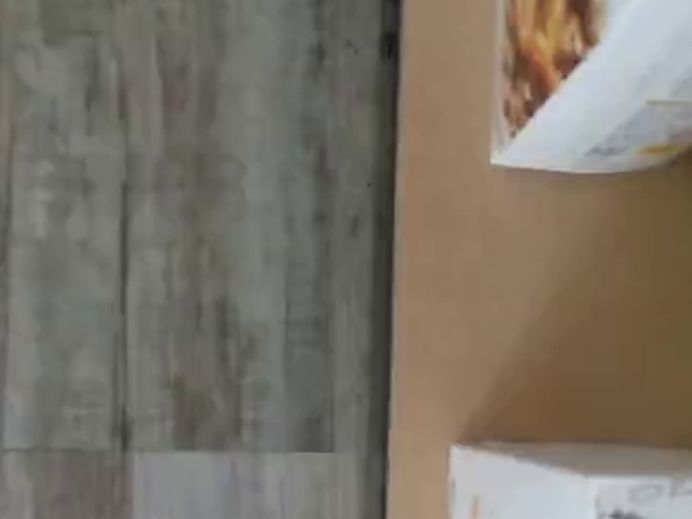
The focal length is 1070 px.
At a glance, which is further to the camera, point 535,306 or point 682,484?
point 535,306

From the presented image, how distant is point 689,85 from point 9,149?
0.920 ft

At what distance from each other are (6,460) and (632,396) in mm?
243

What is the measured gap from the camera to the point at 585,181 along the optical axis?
37.8cm

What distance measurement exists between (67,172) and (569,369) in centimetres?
21.9

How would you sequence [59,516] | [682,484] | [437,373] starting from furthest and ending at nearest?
[59,516], [437,373], [682,484]

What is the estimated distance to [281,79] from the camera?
1.496ft

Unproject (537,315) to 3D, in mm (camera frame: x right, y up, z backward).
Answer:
(65, -19, -370)

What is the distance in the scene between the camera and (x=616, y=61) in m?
0.26

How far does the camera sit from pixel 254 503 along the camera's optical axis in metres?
0.43

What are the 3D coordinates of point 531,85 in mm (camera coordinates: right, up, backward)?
(52, 49, -315)

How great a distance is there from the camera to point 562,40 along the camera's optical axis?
11.12 inches

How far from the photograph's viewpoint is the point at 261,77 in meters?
0.46

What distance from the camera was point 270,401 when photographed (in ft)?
1.43

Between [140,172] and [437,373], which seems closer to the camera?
[437,373]

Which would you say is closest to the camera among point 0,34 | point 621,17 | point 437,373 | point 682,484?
point 682,484

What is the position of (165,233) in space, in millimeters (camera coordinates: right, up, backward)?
(-75, 11, -443)

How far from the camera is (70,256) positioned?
0.44 m

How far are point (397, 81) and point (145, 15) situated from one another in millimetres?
131

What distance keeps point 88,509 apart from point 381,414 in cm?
12.5

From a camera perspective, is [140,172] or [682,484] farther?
[140,172]

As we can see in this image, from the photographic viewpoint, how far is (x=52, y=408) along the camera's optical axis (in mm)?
430

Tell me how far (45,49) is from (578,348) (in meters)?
0.25
